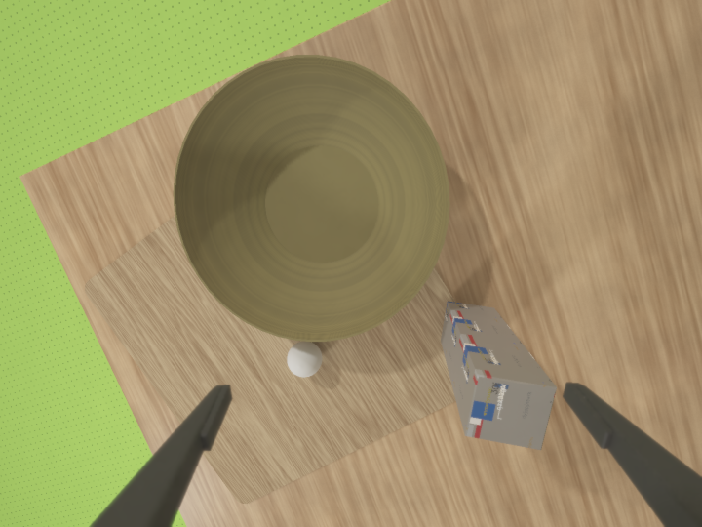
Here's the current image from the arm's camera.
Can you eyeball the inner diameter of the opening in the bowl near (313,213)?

Around 22.2 centimeters

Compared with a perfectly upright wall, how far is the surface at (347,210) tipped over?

Around 90°

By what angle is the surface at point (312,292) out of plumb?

Around 50°

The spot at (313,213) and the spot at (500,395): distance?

Around 22.6 centimeters

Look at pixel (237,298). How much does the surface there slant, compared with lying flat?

Around 60°

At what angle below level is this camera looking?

Around 77°

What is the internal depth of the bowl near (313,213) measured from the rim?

Around 6.0 centimeters

